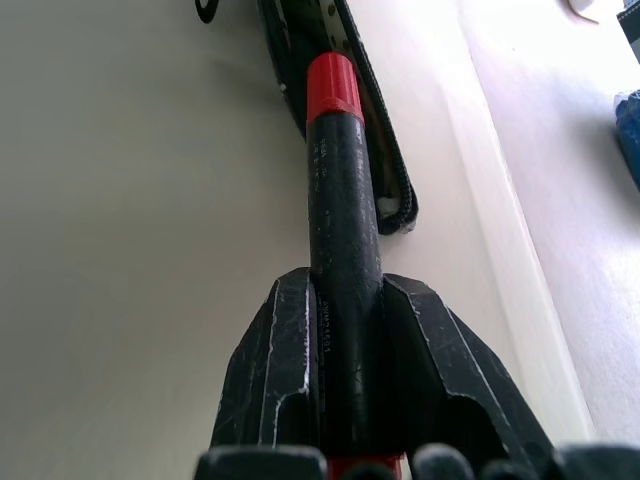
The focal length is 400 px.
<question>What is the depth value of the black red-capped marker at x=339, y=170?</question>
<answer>approximately 0.099 m</answer>
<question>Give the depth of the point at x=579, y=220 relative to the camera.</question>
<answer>approximately 0.336 m</answer>
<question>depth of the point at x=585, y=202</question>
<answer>approximately 0.351 m</answer>
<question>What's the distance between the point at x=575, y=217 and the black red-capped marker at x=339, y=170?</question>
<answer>approximately 0.319 m</answer>
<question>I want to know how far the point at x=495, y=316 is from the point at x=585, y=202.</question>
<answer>approximately 0.184 m</answer>
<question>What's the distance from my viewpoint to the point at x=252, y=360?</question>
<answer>approximately 0.061 m</answer>
